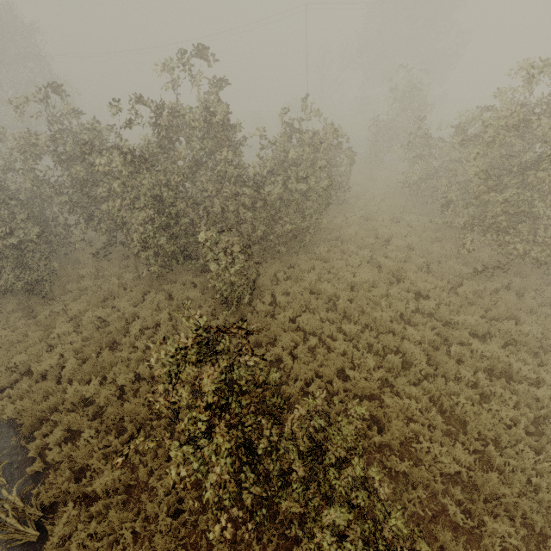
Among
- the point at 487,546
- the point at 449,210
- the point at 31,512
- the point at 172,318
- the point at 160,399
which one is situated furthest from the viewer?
the point at 449,210

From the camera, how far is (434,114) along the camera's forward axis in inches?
1351

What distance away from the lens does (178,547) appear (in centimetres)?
494

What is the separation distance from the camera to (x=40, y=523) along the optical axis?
581 centimetres

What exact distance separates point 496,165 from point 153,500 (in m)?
14.3

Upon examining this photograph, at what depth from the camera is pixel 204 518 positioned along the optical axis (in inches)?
208

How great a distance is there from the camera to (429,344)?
830 cm

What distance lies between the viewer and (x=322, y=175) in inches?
436

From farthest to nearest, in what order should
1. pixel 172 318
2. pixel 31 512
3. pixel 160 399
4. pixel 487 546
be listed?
pixel 172 318
pixel 31 512
pixel 487 546
pixel 160 399

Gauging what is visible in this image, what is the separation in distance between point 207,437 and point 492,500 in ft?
18.7

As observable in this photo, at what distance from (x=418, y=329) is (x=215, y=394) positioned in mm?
7035

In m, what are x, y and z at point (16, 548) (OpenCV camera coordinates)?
(-5.22, 5.52, 5.56)

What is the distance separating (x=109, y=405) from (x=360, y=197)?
16.0 m

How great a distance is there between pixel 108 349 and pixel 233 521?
672cm

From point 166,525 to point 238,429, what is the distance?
3.92 meters

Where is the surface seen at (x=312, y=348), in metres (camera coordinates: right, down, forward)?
(1.18, 2.30, 8.70)

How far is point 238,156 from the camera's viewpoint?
11.6 metres

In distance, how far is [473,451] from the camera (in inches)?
239

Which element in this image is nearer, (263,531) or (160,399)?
(160,399)

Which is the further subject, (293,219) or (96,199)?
(293,219)

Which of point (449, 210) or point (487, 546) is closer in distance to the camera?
point (487, 546)

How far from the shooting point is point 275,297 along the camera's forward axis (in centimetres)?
1080
